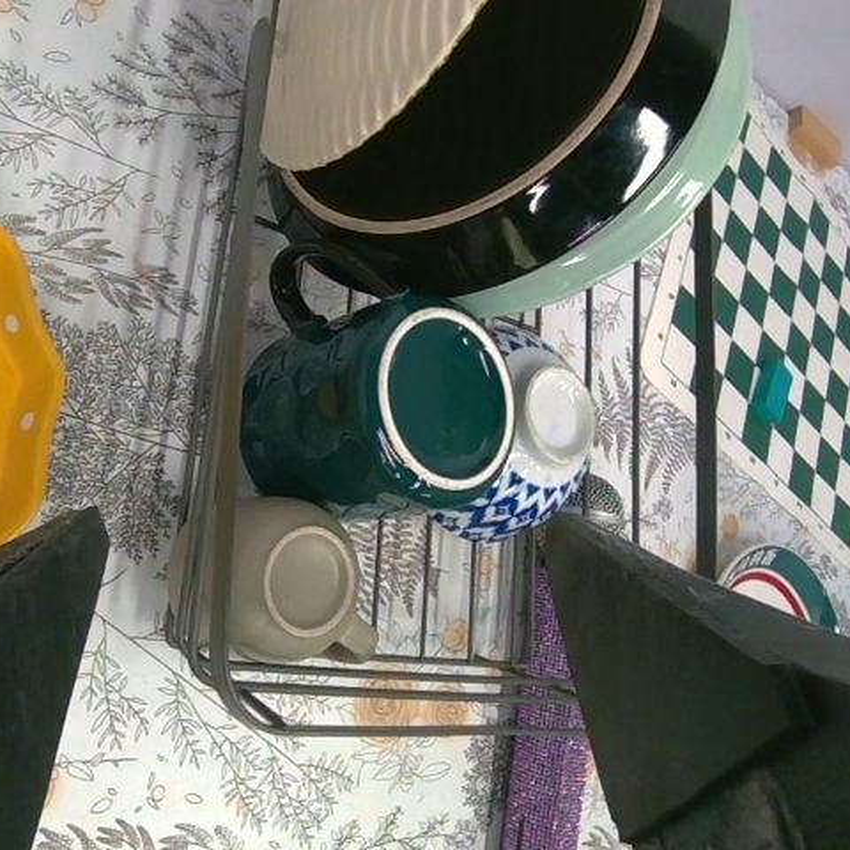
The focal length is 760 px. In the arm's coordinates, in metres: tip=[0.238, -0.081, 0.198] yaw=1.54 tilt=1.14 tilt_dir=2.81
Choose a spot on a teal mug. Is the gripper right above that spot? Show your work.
Teal mug: at (379, 390)
Where the gripper would land: (65, 548)
Gap right in the image ≈ 0.075 m
Gap up in the image ≈ 0.054 m
Image right, in the arm's axes = (cos(yaw), sin(yaw)) = (cos(1.54), sin(1.54)) = (0.031, 1.000)
Image up, in the arm's axes = (-sin(yaw), cos(yaw)) = (-1.000, 0.031)
Move = gap right × image right + gap up × image up = 0.075 × (0.031, 1.000) + 0.054 × (-1.000, 0.031) = (-0.052, 0.077) m
Goal = tip + move = (0.238, -0.081) + (-0.052, 0.077) = (0.186, -0.004) m
Length of the move = √((-0.052)² + 0.077²) = 0.093 m
Lined up (within 0.02 m)? 0.093 ≥ 0.02, so no
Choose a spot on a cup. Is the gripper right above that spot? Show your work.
Cup: at (296, 620)
Where the gripper would land: (65, 548)
Gap right in the image ≈ 0.063 m
Gap up in the image ≈ -0.026 m
Image right, in the arm's axes = (cos(yaw), sin(yaw)) = (cos(1.54), sin(1.54)) = (0.031, 1.000)
Image up, in the arm's axes = (-sin(yaw), cos(yaw)) = (-1.000, 0.031)
Move = gap right × image right + gap up × image up = 0.063 × (0.031, 1.000) + (-0.026) × (-1.000, 0.031) = (0.028, 0.062) m
Goal = tip + move = (0.238, -0.081) + (0.028, 0.062) = (0.266, -0.019) m
Length of the move = √(0.028² + 0.062²) = 0.068 m
Lined up (within 0.02 m)? 0.068 ≥ 0.02, so no
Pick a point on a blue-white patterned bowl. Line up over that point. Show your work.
Blue-white patterned bowl: at (542, 473)
Where the gripper would land: (65, 548)
Gap right in the image ≈ 0.202 m
Gap up in the image ≈ 0.038 m
Image right, in the arm's axes = (cos(yaw), sin(yaw)) = (cos(1.54), sin(1.54)) = (0.031, 1.000)
Image up, in the arm's axes = (-sin(yaw), cos(yaw)) = (-1.000, 0.031)
Move = gap right × image right + gap up × image up = 0.202 × (0.031, 1.000) + 0.038 × (-1.000, 0.031) = (-0.032, 0.203) m
Goal = tip + move = (0.238, -0.081) + (-0.032, 0.203) = (0.206, 0.122) m
Length of the move = √((-0.032)² + 0.203²) = 0.206 m
Lined up already (within 0.02 m)? 0.206 ≥ 0.02, so no
